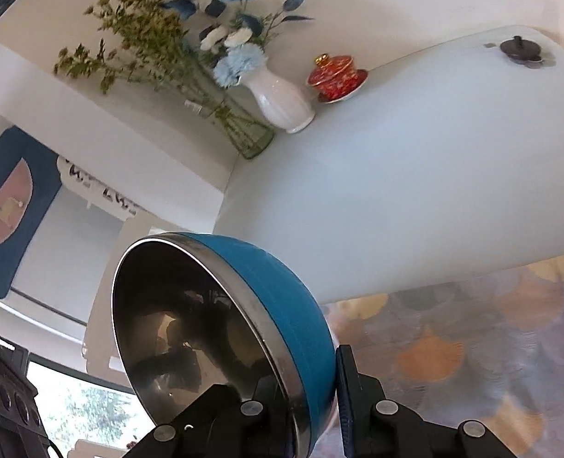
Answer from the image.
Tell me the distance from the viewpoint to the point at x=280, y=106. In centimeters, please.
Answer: 52
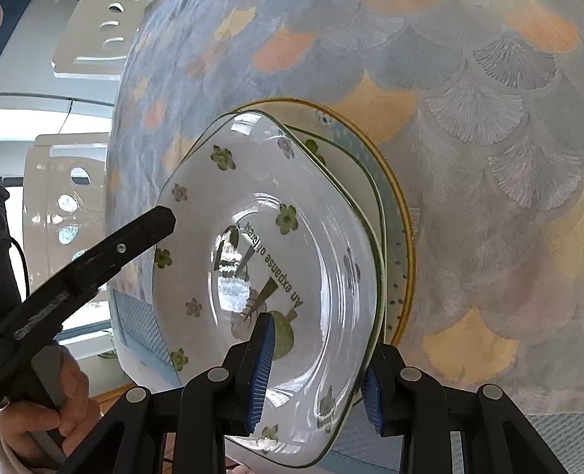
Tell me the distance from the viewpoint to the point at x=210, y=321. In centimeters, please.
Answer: 18
